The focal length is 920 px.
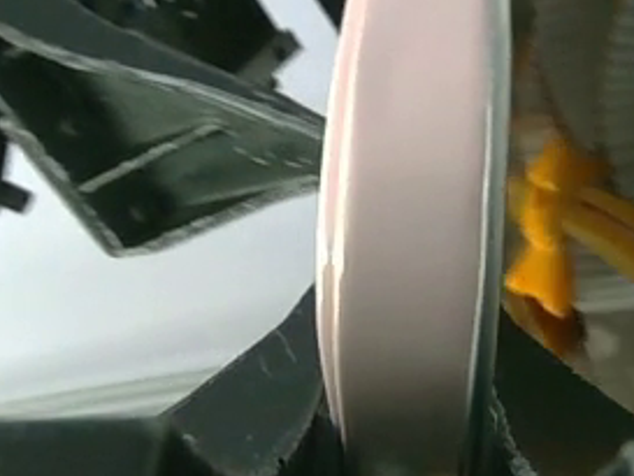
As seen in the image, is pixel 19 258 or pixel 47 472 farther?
pixel 19 258

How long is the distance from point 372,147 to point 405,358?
18mm

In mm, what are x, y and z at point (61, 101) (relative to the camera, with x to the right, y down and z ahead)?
(-66, -36, 245)

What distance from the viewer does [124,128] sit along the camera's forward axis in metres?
0.243

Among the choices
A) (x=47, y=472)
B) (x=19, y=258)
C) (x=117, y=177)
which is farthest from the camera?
(x=19, y=258)

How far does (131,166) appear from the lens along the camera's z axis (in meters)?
0.246

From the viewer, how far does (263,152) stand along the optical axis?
223 millimetres

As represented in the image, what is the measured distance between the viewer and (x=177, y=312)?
92.8 centimetres

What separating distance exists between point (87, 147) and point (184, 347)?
2.397ft

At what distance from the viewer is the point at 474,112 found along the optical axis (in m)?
0.075

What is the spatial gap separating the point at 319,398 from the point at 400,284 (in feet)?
0.052

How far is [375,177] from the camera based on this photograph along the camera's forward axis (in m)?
0.075

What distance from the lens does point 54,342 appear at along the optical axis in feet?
3.077

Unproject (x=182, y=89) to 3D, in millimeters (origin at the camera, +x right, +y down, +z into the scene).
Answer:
(-32, -36, 220)

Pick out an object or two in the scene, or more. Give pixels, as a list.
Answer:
- cookies (563, 231)

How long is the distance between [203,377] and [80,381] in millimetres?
125

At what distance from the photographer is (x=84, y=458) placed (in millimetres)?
35

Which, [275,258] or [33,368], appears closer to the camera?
[275,258]
